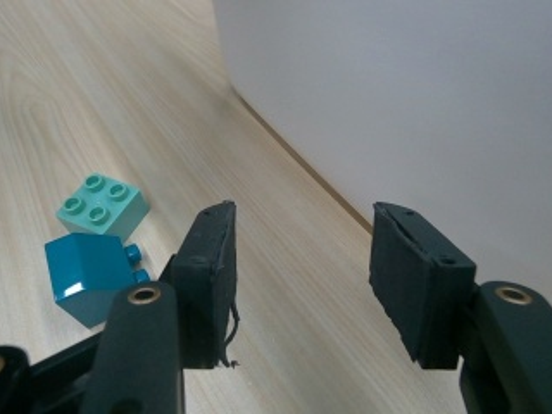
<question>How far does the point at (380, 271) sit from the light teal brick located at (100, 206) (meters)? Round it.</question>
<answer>My estimate is 0.15 meters.</answer>
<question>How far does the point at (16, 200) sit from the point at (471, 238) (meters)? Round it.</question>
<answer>My estimate is 0.24 meters.</answer>
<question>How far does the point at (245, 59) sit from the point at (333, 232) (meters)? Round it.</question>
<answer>My estimate is 0.11 meters.</answer>
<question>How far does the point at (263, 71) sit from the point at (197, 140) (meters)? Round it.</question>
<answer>My estimate is 0.07 meters.</answer>
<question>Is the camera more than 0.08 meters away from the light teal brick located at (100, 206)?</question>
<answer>yes</answer>
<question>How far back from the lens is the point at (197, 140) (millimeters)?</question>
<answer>Roughly 246 millimeters from the viewpoint.</answer>
